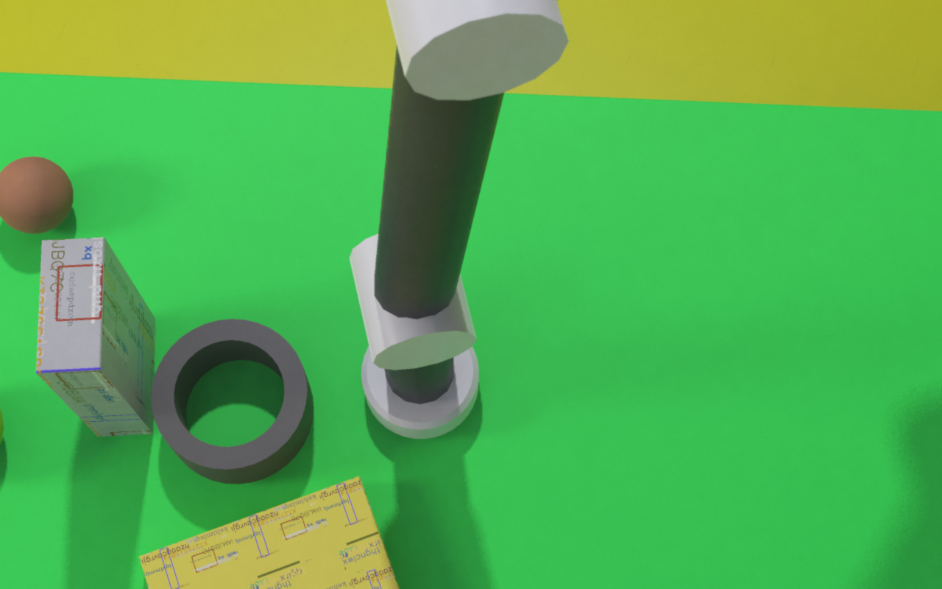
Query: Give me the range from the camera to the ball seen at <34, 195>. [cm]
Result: approximately 106.3 cm
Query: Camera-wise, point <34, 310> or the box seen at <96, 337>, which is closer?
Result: the box seen at <96, 337>
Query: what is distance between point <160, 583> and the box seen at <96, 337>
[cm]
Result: approximately 19.0 cm
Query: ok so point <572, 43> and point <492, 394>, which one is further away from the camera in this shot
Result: point <572, 43>
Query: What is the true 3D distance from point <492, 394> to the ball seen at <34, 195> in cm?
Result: approximately 35.8 cm
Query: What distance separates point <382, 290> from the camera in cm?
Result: approximately 84.3 cm
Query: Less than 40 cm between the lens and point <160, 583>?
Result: no
